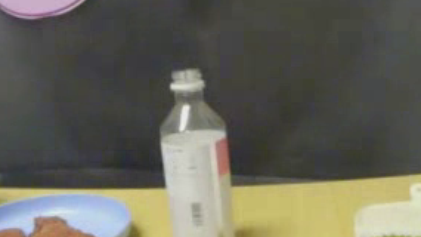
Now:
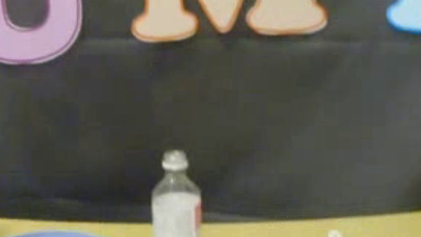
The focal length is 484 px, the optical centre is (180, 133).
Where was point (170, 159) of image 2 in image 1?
[180, 78]
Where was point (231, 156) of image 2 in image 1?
[289, 105]
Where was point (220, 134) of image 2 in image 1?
[275, 79]
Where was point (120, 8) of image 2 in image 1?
out of view
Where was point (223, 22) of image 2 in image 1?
out of view
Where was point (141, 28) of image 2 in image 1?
out of view
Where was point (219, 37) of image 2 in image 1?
out of view
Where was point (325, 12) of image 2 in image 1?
out of view
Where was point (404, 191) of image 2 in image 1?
out of view
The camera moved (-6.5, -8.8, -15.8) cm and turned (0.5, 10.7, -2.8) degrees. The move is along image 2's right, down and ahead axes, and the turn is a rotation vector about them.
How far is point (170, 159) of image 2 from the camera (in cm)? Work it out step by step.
In image 1: (180, 78)
Lens distortion: too large to triangulate
Estimated depth ~ 57.5 cm
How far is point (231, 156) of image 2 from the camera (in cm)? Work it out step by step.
In image 1: (289, 105)
Lens distortion: too large to triangulate
Estimated depth ~ 89.9 cm
